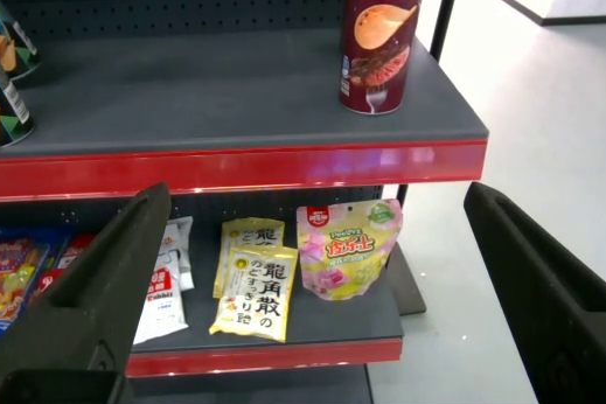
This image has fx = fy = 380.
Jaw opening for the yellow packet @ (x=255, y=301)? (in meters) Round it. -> 0.12 meters.
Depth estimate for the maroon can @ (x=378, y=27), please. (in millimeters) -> 327 millimeters.
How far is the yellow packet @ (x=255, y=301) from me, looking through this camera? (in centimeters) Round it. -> 71 centimeters.
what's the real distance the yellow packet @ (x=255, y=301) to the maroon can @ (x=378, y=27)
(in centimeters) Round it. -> 52 centimeters.
